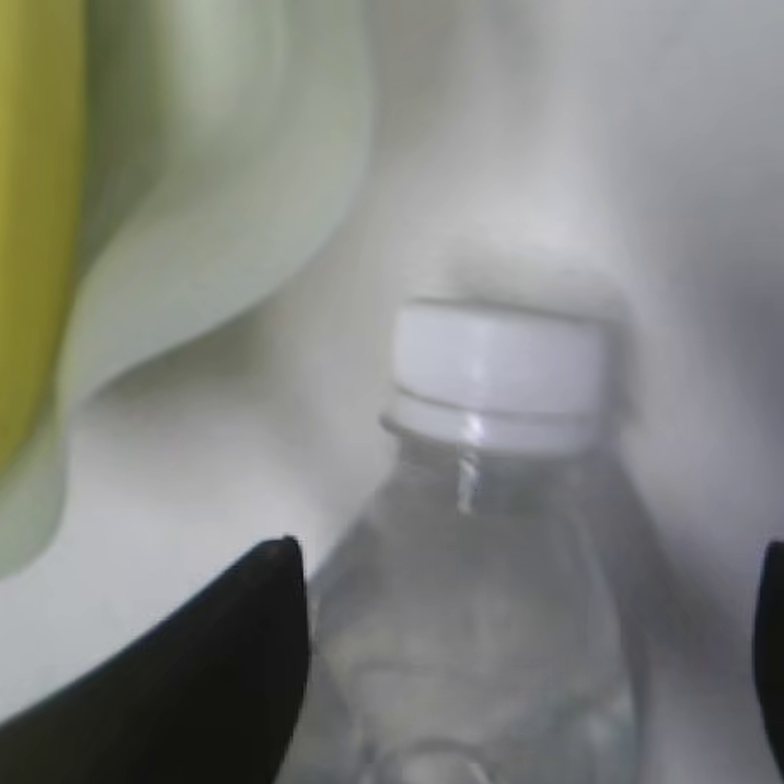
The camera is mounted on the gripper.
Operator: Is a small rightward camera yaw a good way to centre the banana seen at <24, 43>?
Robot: No.
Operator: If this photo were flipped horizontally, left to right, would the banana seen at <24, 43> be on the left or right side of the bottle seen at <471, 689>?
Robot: Right.
